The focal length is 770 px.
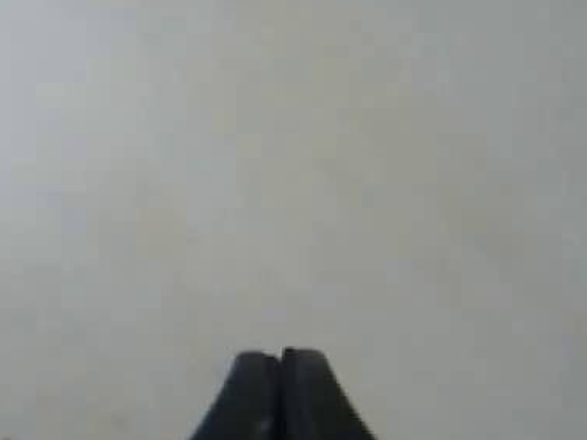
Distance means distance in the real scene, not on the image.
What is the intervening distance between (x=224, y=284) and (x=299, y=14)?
0.406ft

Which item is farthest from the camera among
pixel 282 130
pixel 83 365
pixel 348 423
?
pixel 282 130

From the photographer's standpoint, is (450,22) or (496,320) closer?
(496,320)

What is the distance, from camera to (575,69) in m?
0.340

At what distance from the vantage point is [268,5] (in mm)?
338

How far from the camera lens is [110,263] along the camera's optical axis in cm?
30.6

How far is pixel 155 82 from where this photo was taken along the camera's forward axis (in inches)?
12.85

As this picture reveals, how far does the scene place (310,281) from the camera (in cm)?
31.0

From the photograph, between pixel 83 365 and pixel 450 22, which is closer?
pixel 83 365

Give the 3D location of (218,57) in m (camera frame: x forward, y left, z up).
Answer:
(0.331, 0.032, 0.070)

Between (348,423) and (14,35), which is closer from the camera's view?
(348,423)

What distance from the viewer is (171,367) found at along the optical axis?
0.299 metres

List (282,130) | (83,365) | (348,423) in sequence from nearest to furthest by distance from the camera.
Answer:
(348,423) < (83,365) < (282,130)

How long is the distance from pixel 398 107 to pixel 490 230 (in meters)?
0.065

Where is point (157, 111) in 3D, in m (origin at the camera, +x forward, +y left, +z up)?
(0.323, 0.057, 0.046)

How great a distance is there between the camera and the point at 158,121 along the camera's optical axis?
32.2 cm

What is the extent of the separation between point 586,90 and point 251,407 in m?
0.287

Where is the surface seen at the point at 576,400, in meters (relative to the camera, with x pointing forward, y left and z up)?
(0.306, -0.110, -0.070)

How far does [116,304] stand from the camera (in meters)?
0.303

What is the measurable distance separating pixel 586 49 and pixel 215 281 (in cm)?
19.2

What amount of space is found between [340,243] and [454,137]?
6.8 cm

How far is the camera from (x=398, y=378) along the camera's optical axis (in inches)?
11.96

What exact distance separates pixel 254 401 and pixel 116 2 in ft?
0.899
